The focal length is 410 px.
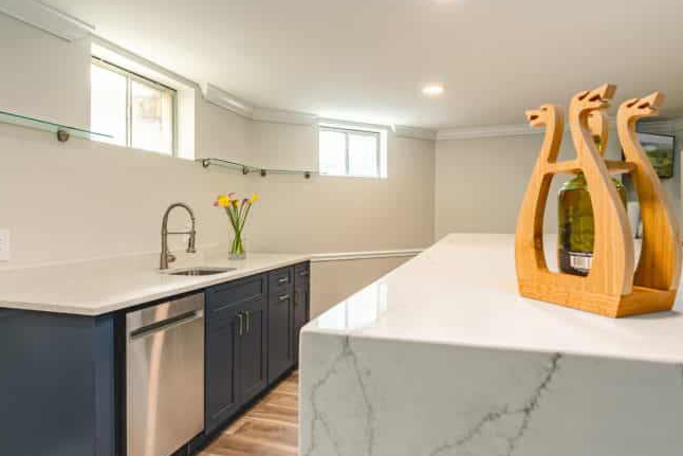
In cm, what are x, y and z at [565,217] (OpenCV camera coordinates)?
(40, -2, 72)

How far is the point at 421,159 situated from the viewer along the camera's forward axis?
4.88 m

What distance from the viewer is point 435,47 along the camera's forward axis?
2.43 meters

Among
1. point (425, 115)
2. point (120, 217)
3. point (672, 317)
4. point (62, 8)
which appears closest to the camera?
point (672, 317)

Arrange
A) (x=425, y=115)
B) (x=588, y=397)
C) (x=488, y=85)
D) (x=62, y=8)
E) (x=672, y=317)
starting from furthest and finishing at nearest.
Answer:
1. (x=425, y=115)
2. (x=488, y=85)
3. (x=62, y=8)
4. (x=672, y=317)
5. (x=588, y=397)

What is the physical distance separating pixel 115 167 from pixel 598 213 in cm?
256

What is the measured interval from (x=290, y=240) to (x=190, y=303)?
81.5 inches

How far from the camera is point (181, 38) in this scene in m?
2.38

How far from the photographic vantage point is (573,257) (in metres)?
0.68

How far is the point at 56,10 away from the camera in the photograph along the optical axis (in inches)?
80.4

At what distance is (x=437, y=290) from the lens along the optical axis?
2.75 ft

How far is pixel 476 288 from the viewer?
34.1 inches

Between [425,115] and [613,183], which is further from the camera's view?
[425,115]

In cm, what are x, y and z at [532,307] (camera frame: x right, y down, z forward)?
(32, 13, 66)

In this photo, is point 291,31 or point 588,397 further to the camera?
point 291,31

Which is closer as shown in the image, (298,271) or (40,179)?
(40,179)

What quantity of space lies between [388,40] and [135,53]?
5.11 ft

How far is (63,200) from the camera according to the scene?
2175 mm

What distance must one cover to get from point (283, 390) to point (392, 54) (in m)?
2.46

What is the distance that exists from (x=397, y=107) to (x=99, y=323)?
9.94 feet

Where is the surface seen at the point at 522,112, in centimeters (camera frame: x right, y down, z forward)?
(177, -112, 388)

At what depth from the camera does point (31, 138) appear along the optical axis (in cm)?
202

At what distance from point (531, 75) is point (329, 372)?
9.91ft
